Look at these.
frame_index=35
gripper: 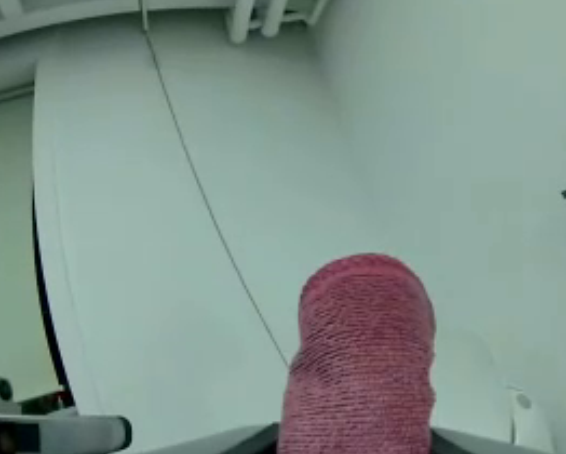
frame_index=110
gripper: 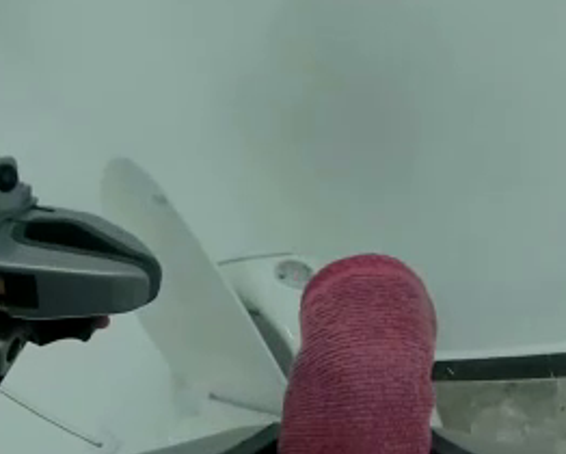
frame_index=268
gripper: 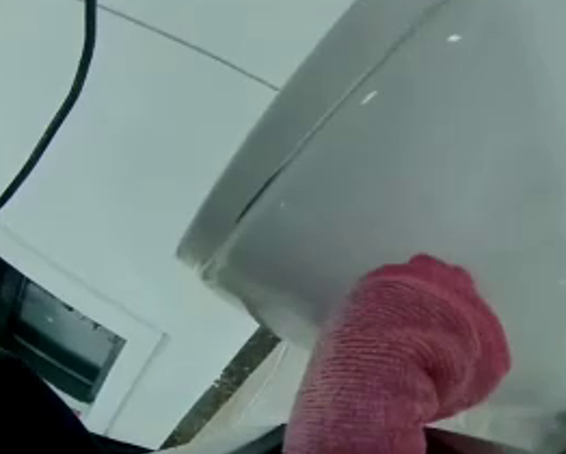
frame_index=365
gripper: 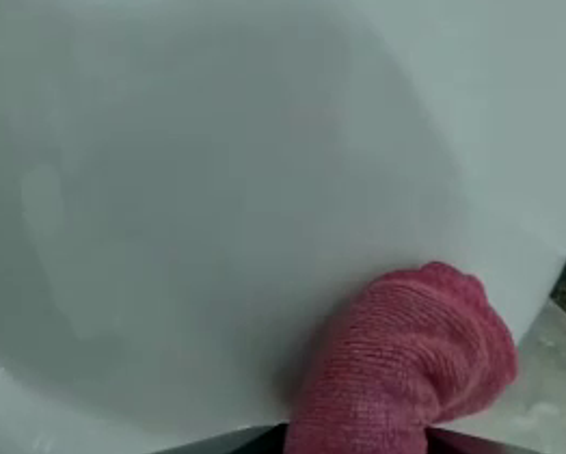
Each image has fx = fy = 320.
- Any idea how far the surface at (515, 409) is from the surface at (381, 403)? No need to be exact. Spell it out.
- thirty-five centimetres
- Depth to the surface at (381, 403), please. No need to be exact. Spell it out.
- seven centimetres
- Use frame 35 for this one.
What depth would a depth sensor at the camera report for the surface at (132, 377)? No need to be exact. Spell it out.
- one hundred twenty-three centimetres
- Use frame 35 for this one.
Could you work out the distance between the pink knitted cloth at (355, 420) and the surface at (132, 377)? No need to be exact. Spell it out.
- one hundred forty-four centimetres
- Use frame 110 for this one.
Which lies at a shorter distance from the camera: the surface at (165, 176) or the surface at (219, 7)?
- the surface at (219, 7)
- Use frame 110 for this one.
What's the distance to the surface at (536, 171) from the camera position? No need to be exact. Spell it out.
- thirty-eight centimetres
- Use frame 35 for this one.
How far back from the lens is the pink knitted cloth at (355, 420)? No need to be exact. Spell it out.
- seven centimetres
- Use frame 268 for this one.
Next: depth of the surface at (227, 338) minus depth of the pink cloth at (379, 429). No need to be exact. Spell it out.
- ninety-eight centimetres
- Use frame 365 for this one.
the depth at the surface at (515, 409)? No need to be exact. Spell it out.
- twenty-seven centimetres
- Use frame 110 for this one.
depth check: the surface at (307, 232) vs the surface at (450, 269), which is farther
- the surface at (307, 232)
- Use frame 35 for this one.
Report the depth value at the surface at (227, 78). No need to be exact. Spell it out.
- one hundred seventy-five centimetres
